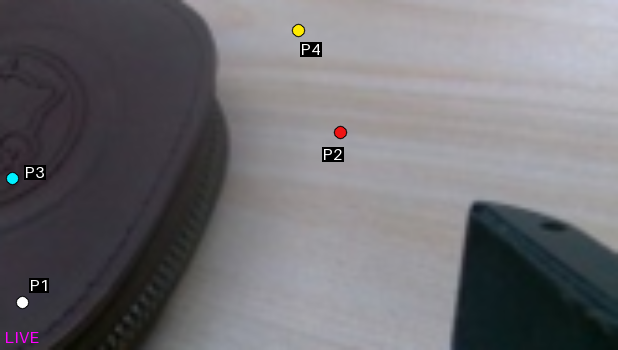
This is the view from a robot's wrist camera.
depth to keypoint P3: 14.7 cm
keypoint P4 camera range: 20.6 cm
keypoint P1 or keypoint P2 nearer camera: Keypoint P1
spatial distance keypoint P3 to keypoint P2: 7.7 cm
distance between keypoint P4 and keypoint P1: 10.7 cm
